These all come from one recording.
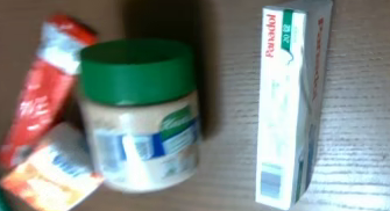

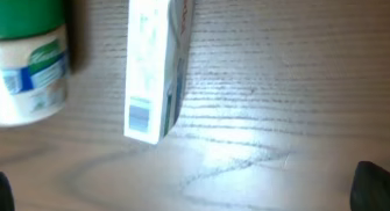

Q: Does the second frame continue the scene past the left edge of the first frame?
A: no
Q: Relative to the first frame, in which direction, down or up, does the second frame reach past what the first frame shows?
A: down
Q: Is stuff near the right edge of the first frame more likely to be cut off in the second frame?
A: no
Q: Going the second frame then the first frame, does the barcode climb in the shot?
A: no
